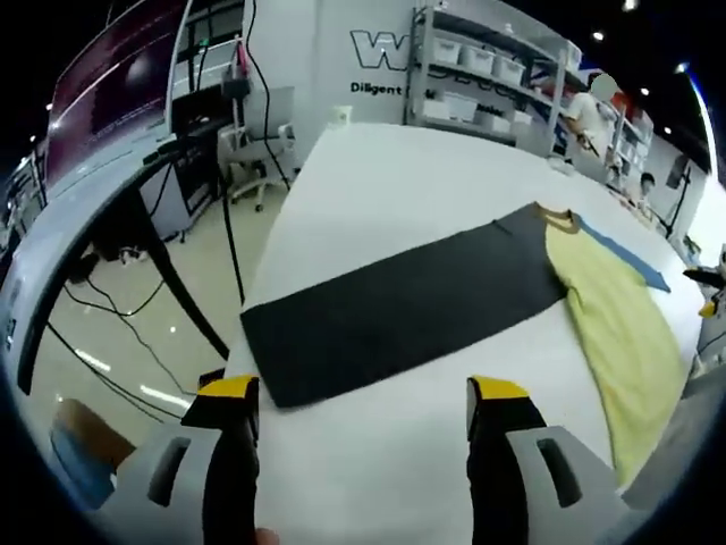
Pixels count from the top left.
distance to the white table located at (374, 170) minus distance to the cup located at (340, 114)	-11.7 in
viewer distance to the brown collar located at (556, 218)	13.8 in
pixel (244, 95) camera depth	61.3 in
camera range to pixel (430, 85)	76.6 in
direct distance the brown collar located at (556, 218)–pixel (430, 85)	97.9 in
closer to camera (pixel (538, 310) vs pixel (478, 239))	Pixel (538, 310)
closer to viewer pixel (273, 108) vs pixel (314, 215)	Pixel (314, 215)
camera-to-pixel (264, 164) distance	74.0 in
